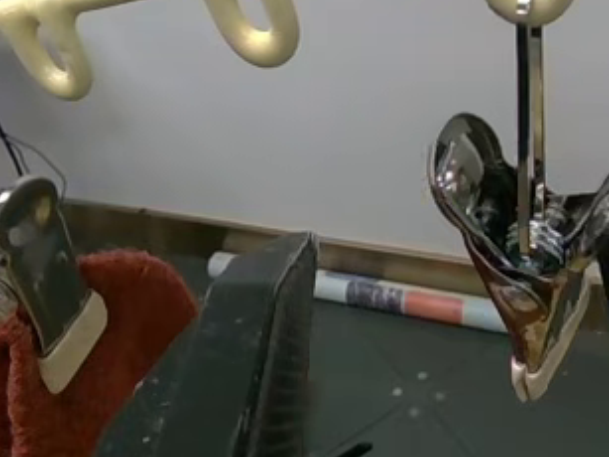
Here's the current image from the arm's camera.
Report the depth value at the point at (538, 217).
roughly 0.110 meters
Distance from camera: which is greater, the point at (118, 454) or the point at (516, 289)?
the point at (516, 289)
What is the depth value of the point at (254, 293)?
roughly 0.083 meters
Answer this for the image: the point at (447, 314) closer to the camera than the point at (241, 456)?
no
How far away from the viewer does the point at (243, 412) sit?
roughly 0.068 meters
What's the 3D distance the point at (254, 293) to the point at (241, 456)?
roughly 0.021 meters
